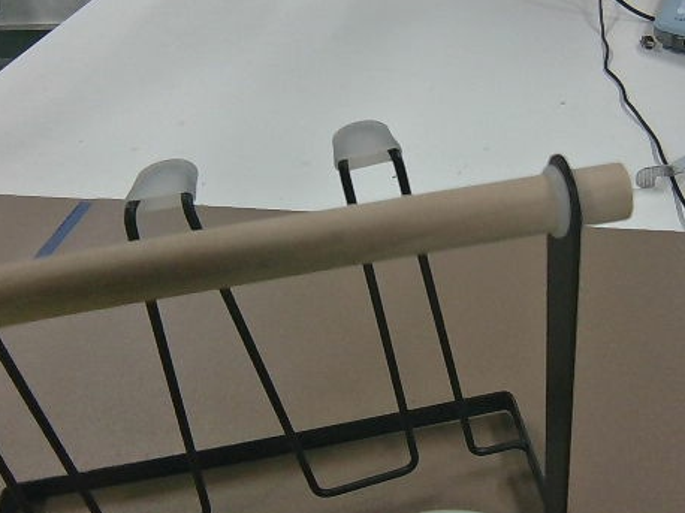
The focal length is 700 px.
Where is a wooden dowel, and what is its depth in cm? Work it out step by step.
Location: (290, 250)
Endpoints: (249, 222), (259, 282)
Apparent span = sqrt((259 - 249)**2 + (282 - 222)**2) = 61 px
Real span ~ 1.4 cm
Distance from the camera = focal length * real span / apparent span = 700 * 1.4 / 61 = 16.1 cm
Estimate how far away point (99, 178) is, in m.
0.689
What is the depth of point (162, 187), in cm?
20.8
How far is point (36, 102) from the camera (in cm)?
82.0
